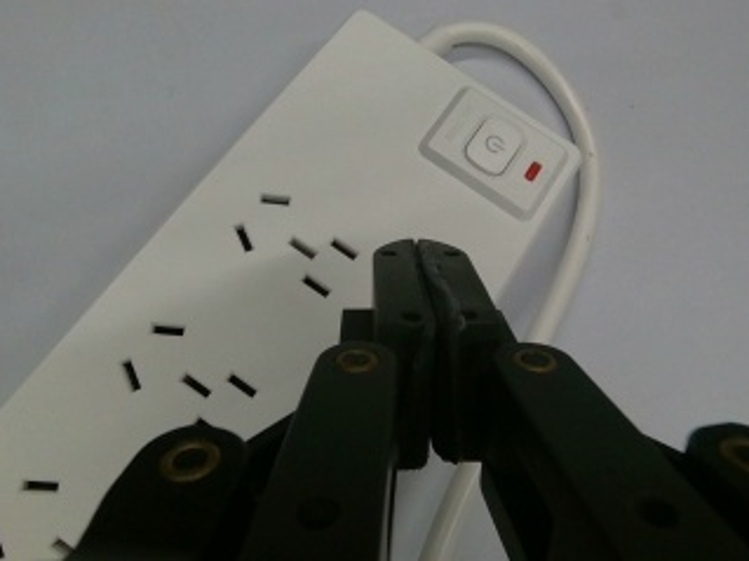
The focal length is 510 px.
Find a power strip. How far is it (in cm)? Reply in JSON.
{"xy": [388, 156], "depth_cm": 14.7}
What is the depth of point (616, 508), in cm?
5.0
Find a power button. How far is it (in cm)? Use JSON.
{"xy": [496, 144], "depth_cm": 14.9}
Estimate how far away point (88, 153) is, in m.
0.16
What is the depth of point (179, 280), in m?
0.13
